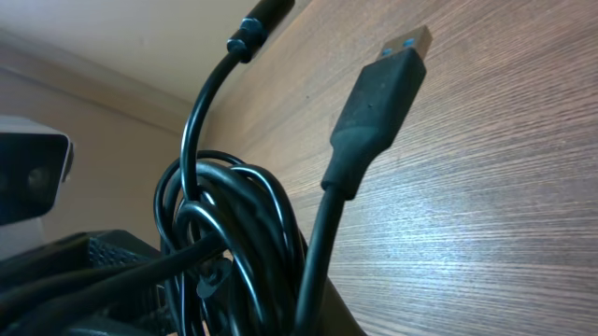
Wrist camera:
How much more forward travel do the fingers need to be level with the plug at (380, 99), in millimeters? 27 millimeters along the approach axis.
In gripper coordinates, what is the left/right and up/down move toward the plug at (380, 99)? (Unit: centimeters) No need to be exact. Move the gripper 3 centimeters right and 5 centimeters up.
